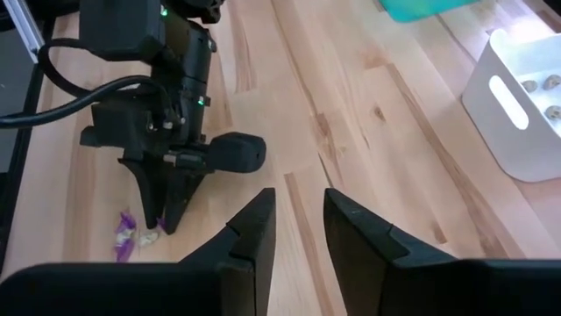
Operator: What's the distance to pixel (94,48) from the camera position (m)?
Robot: About 0.200 metres
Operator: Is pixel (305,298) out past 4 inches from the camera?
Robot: Yes
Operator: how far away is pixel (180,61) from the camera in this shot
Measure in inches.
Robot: About 9.8 inches
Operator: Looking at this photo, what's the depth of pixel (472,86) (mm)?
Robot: About 301 millimetres
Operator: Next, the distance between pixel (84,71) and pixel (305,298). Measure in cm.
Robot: About 44.4 centimetres
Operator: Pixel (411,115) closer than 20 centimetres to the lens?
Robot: No
